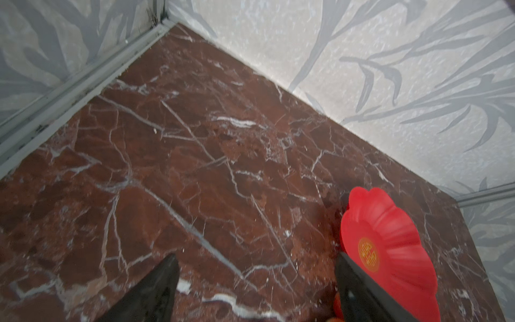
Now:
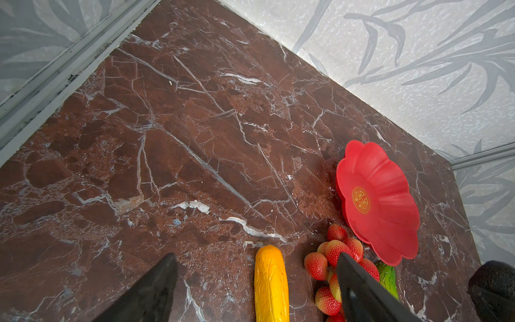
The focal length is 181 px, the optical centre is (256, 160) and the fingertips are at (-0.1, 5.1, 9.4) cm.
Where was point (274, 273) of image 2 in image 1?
out of view
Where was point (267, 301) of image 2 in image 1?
out of view
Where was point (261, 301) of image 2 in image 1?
out of view
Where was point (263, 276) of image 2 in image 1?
out of view
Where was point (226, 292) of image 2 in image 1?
out of view
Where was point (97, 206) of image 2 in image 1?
[41, 300]
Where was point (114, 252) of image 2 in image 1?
out of view
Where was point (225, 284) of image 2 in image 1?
out of view
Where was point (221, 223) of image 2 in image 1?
[204, 304]
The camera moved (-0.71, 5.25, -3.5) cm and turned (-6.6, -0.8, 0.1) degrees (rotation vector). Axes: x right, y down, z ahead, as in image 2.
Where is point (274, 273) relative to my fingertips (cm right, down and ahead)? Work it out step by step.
In image 1: out of view, so can't triangulate
Estimated depth ≈ 25.3 cm
Right of the camera ≈ 2.4 cm
Down from the camera ≈ 14.8 cm
From the fingertips = (right, down, depth) − fingertips = (2.4, 14.8, 25.3) − (-0.1, 5.1, 9.4) = (2.5, 9.7, 15.9) cm
Between the fingers? no
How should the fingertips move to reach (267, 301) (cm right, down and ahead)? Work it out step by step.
In image 1: out of view, so can't triangulate
Estimated depth ≈ 24.2 cm
Right of the camera ≈ 1.4 cm
Down from the camera ≈ 17.7 cm
From the fingertips = (right, down, depth) − fingertips = (1.4, 17.7, 24.2) − (-0.1, 5.1, 9.4) = (1.5, 12.6, 14.8) cm
Between the fingers? no
